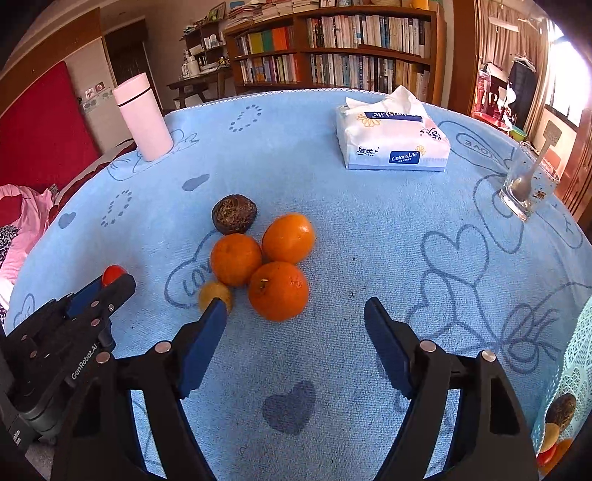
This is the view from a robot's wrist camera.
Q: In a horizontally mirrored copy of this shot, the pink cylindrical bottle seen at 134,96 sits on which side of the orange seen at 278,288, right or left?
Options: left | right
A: right
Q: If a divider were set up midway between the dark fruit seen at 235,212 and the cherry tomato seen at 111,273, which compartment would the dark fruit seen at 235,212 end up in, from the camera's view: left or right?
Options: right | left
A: right
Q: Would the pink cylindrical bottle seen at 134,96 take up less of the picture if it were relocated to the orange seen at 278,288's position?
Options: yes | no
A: no
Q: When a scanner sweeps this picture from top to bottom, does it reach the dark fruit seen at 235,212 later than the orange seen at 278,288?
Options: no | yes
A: no
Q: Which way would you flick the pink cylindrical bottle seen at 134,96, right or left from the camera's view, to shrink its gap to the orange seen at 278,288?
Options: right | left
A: right
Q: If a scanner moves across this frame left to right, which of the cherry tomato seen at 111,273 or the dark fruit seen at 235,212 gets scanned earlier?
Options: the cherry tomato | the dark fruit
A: the cherry tomato
